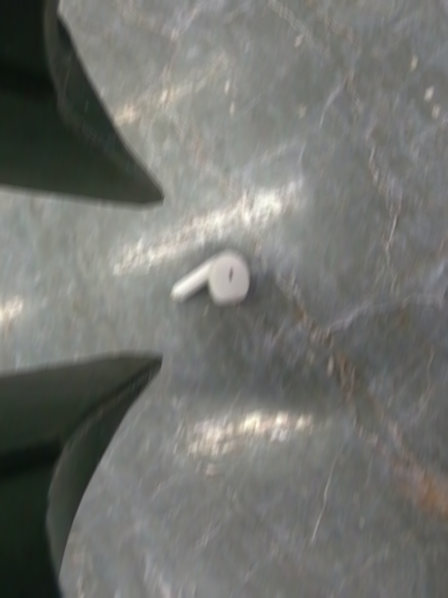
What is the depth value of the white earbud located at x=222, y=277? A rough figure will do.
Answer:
161 millimeters
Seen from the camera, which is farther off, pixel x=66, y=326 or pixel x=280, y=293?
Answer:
pixel x=66, y=326
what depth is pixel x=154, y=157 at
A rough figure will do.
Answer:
189 millimeters
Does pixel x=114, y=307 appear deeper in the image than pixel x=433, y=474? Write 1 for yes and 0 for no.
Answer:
1
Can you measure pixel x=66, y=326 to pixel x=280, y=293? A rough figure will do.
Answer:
96 millimeters
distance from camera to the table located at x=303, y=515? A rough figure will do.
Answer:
155 millimeters
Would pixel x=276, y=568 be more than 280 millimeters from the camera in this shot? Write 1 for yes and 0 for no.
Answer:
0
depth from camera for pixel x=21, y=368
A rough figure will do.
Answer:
199 millimeters
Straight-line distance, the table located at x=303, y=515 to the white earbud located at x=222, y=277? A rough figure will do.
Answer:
87 millimeters
